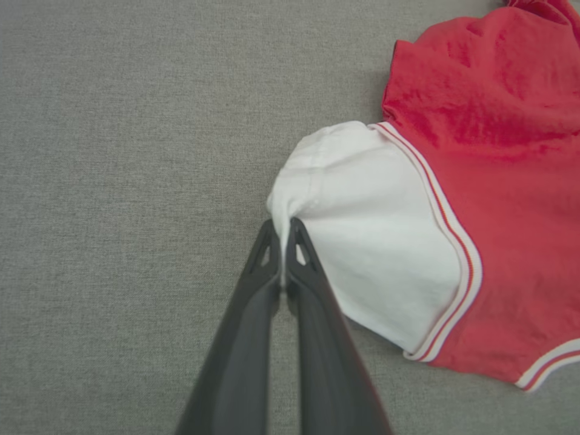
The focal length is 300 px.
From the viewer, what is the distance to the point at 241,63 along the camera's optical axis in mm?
225

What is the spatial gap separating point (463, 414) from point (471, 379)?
0.021m

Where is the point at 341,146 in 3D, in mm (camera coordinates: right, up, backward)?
(28, 39, -160)

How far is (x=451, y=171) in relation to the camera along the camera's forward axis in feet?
0.723

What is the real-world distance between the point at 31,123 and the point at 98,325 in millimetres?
146

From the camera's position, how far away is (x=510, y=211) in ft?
0.722

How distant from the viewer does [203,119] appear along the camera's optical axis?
0.203 m

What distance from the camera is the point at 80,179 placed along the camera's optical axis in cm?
17.8

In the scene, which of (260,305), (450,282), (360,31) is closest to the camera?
(260,305)

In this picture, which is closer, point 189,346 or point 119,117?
point 189,346

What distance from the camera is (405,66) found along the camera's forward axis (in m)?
0.212

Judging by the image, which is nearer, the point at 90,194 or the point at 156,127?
the point at 90,194

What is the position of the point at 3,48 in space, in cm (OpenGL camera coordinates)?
(-22.4, 13.3, -20.3)

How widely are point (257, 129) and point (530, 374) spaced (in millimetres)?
238

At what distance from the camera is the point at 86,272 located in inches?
6.47

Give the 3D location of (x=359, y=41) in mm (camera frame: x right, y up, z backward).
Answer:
(60, 153, -253)

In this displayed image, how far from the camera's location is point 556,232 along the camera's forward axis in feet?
0.723

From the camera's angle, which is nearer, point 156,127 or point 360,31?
point 156,127

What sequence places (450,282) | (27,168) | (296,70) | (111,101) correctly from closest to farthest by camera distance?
(450,282)
(27,168)
(111,101)
(296,70)

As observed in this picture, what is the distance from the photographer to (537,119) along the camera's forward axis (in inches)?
8.89

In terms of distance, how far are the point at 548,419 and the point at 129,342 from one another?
0.262m

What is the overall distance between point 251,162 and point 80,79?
0.468ft

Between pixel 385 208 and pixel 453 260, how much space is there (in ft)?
0.143
